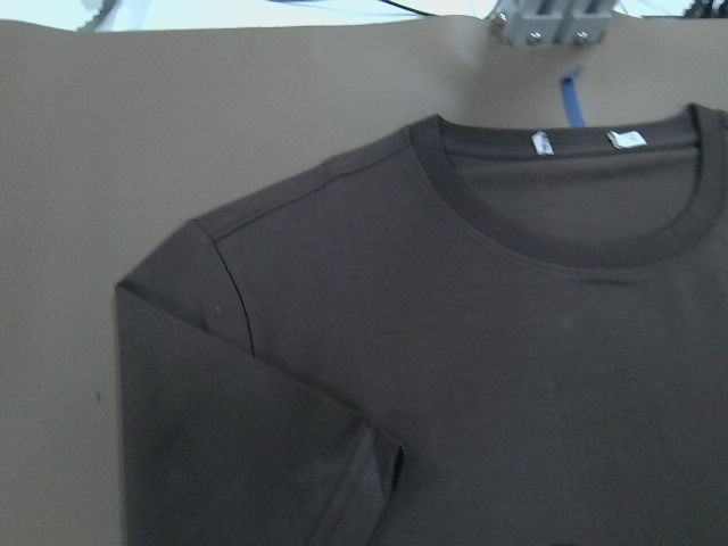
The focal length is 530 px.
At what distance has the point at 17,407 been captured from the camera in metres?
0.239

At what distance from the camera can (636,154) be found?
326 millimetres

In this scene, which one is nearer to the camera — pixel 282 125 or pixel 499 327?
pixel 499 327

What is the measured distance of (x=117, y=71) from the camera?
0.331 meters

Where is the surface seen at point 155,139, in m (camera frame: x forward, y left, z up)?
(0.310, 0.123, 0.080)

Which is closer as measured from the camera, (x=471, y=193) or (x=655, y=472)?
(x=655, y=472)

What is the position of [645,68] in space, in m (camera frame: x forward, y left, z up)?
(0.358, -0.191, 0.141)

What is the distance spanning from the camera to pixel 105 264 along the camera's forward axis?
273 millimetres

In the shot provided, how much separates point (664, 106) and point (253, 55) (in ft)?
0.888

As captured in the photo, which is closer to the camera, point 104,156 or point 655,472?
point 655,472

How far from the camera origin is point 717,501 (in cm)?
23.9

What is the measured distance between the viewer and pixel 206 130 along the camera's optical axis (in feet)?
1.034

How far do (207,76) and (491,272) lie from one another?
214 millimetres

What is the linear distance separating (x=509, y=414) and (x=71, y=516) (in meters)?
0.197

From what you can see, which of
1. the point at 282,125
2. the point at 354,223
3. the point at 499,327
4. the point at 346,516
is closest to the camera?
the point at 346,516

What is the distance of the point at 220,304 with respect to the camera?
0.876ft

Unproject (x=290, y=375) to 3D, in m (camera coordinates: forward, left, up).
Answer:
(0.253, 0.035, -0.048)

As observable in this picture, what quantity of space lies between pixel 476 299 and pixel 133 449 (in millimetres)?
178

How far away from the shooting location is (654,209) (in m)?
0.308

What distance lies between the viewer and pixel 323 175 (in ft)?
1.001

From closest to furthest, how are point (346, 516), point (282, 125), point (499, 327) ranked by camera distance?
point (346, 516)
point (499, 327)
point (282, 125)

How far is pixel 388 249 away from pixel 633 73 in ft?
0.718

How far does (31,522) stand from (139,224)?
147mm
